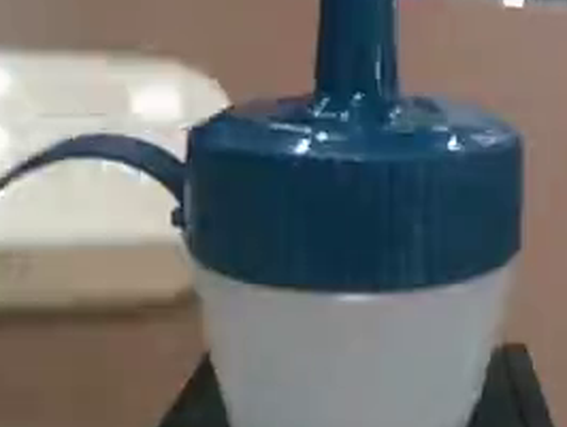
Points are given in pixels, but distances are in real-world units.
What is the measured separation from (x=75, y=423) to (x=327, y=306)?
30.2 cm

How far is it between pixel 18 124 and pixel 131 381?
128 millimetres

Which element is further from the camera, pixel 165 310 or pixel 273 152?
pixel 165 310

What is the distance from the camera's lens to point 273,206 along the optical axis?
3.73 inches

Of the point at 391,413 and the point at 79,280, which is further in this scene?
the point at 79,280

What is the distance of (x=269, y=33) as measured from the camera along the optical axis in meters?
0.595

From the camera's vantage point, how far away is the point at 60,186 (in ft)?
1.250

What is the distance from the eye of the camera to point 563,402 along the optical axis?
1.359 feet

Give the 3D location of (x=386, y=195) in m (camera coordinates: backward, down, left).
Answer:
(-0.092, -0.002, -0.012)

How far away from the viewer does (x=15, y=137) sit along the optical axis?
1.301 feet

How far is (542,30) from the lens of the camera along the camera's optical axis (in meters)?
0.669

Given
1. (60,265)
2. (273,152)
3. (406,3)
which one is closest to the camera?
(273,152)

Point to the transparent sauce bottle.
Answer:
(346, 398)

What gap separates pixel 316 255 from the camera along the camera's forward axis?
0.094 m

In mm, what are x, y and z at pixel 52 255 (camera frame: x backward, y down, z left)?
(-369, 16, 95)

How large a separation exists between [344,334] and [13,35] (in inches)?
19.64

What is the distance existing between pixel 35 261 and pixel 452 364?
0.295 metres

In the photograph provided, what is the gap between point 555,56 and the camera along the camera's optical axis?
25.39 inches
